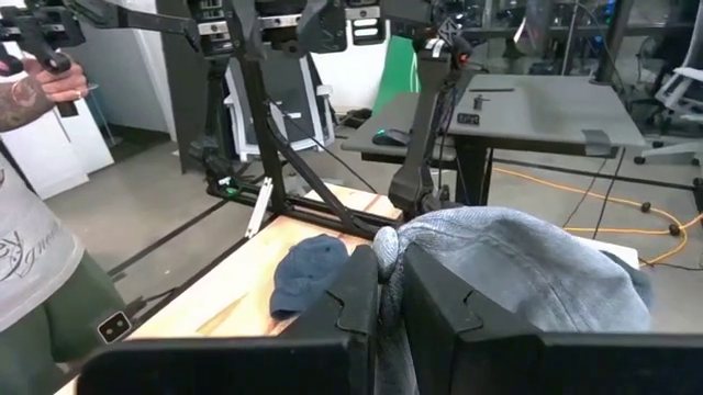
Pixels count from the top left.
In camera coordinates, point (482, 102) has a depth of 114.2 cm.
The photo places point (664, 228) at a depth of 208.8 cm.
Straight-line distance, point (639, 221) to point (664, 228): 12.0 cm.
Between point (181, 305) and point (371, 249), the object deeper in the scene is point (181, 305).
